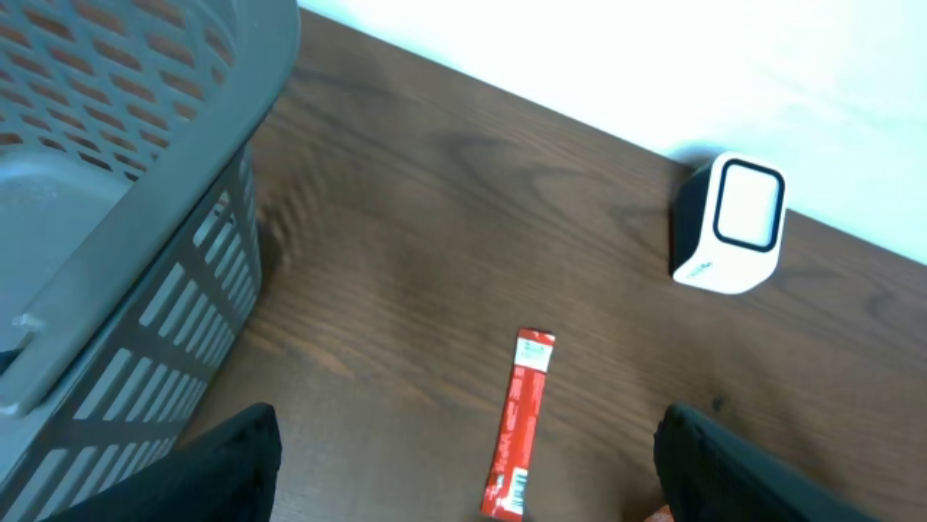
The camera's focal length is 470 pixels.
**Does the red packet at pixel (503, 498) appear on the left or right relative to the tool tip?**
right

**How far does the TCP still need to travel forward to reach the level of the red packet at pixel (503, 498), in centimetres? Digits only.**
18.5

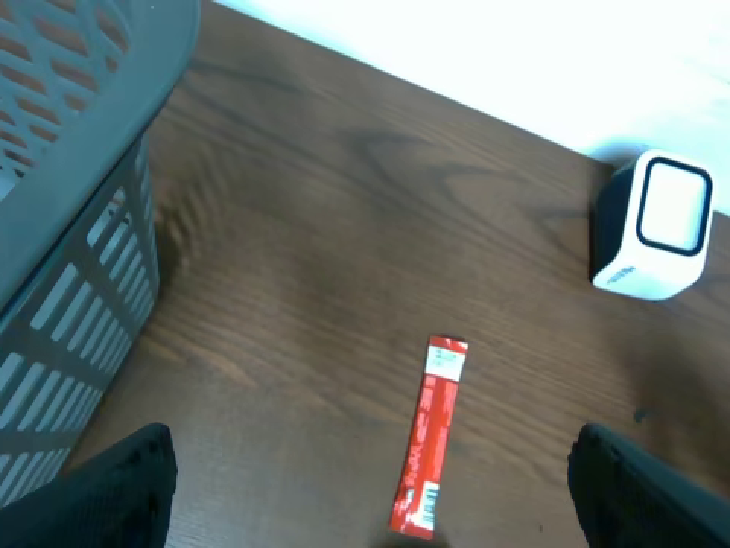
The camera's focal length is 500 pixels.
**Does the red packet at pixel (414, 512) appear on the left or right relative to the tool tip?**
right

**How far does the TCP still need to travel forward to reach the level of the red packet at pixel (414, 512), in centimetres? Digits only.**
18.9

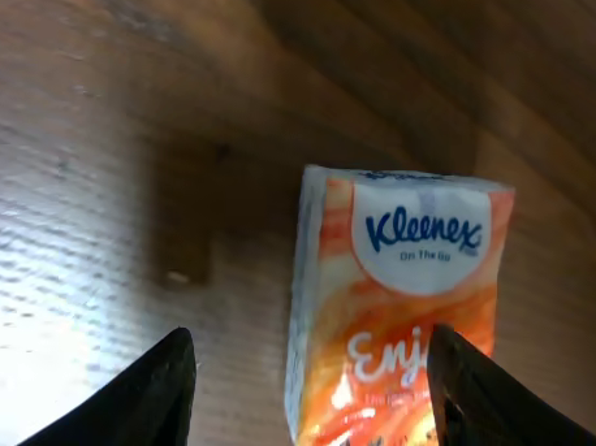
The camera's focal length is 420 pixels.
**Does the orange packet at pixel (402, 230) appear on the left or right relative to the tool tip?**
right

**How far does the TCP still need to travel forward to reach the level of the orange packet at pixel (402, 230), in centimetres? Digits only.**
1.4

